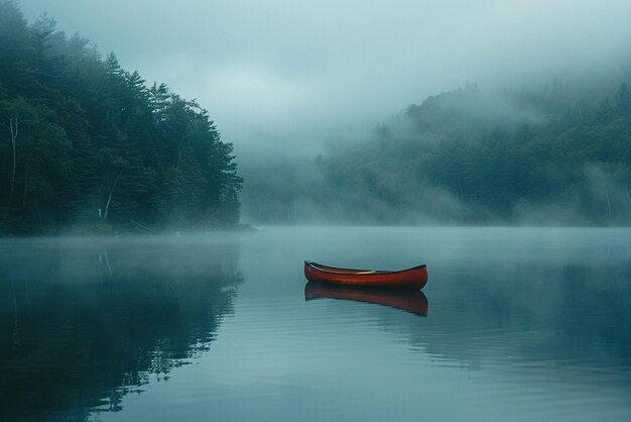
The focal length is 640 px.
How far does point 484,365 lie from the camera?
19.4 meters

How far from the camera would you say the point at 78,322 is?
87.8ft

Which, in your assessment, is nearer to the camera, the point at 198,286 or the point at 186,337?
the point at 186,337

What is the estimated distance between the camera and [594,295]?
3650 cm

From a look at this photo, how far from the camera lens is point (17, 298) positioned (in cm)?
3412

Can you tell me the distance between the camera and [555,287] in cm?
4031

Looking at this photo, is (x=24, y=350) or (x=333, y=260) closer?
(x=24, y=350)

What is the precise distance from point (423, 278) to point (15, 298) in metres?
22.5

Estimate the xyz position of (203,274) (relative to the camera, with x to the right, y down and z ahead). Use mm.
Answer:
(-8478, 4752, 48625)

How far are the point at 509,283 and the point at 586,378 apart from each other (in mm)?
24823

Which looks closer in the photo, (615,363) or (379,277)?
(615,363)

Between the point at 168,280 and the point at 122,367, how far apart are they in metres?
24.8

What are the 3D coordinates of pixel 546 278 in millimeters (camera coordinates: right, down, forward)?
(16340, 4735, 45531)

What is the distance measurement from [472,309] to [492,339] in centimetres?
734

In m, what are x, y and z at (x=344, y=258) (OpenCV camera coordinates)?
(2.91, 4.84, 65.19)

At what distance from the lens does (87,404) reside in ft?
51.0

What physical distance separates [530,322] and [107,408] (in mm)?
18641

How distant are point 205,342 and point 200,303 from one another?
34.2ft

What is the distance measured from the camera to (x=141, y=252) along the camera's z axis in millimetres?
70688

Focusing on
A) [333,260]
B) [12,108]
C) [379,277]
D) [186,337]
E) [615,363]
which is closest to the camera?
[615,363]

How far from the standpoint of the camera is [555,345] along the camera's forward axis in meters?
22.5

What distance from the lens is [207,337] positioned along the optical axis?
2397 centimetres

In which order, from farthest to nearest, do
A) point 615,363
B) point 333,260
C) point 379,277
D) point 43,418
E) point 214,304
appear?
point 333,260, point 379,277, point 214,304, point 615,363, point 43,418
